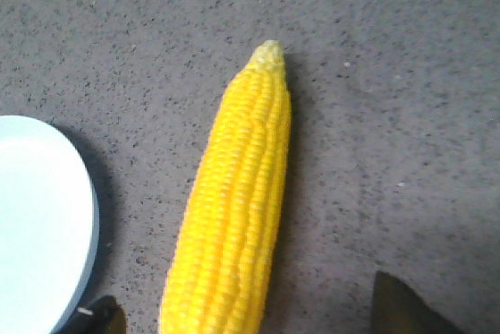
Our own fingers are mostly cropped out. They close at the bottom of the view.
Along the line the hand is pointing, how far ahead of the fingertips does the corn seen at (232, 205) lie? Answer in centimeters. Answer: The approach-axis offset between the TCP and the corn seen at (232, 205) is 10 centimeters.
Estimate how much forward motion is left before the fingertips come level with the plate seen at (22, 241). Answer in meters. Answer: Projected onto the approach axis, the distance from the fingertips to the plate seen at (22, 241) comes to 0.17 meters.
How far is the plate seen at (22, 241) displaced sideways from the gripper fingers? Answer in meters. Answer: The left/right gap between the gripper fingers and the plate seen at (22, 241) measures 0.15 meters to the left.
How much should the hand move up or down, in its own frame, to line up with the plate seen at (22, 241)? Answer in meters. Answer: For the arm to point straight at the plate seen at (22, 241), its up/down shift in the gripper frame is 0.06 meters down.
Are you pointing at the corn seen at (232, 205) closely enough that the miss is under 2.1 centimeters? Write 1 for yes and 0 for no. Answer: 1
